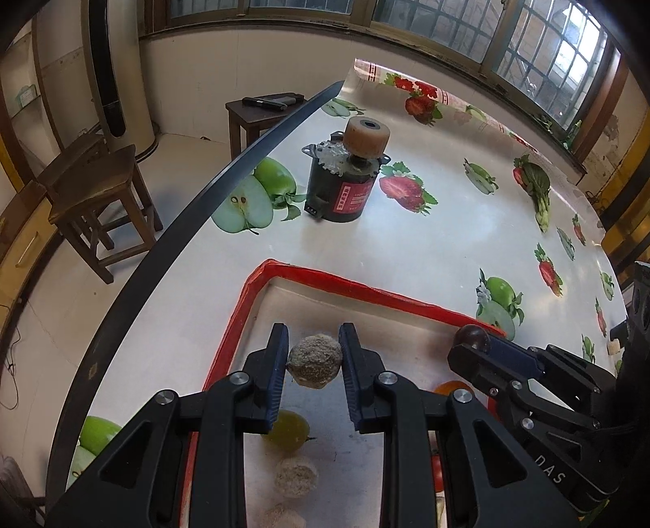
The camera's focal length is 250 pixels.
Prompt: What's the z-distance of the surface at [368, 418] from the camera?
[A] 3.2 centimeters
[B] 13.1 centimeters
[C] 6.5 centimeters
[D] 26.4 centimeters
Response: C

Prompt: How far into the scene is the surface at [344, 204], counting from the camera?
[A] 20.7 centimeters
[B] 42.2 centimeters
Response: A

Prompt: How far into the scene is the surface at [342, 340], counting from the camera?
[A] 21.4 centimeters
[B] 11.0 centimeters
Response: B

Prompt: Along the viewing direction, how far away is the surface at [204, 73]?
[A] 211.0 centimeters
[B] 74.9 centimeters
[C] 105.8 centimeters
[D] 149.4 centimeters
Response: C

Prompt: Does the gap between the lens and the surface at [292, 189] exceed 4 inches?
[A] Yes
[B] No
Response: A

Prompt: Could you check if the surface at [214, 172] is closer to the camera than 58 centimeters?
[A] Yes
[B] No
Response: B

